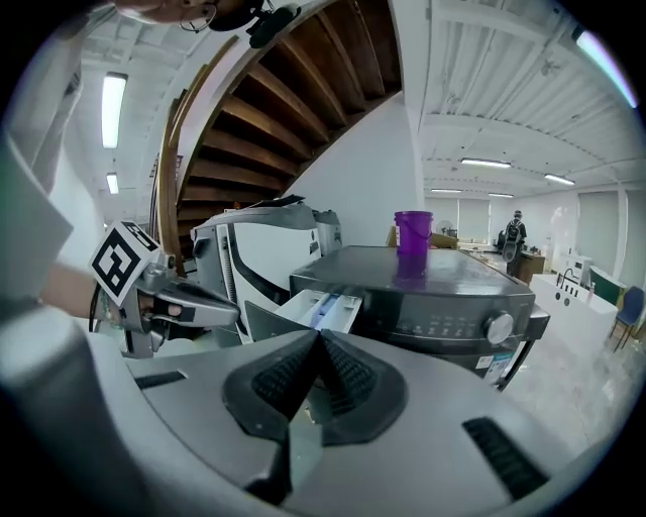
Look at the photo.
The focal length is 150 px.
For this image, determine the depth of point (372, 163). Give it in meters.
Maybe 1.48 m.
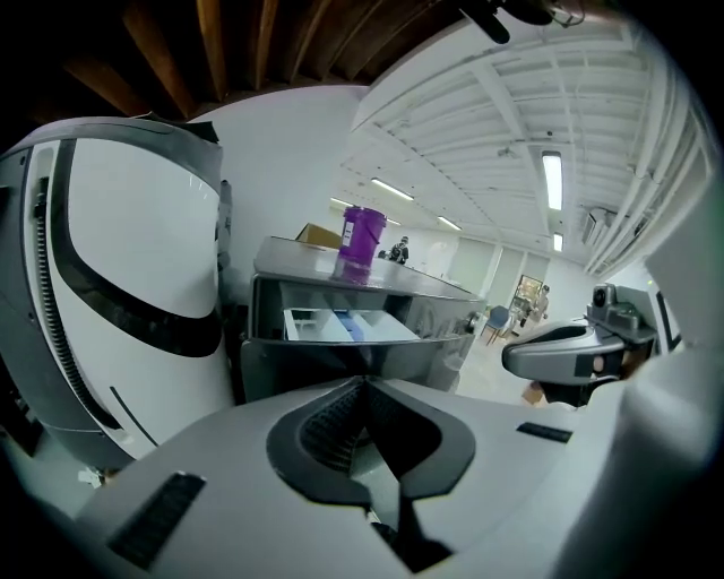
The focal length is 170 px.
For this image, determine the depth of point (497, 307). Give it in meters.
Maybe 3.25 m.
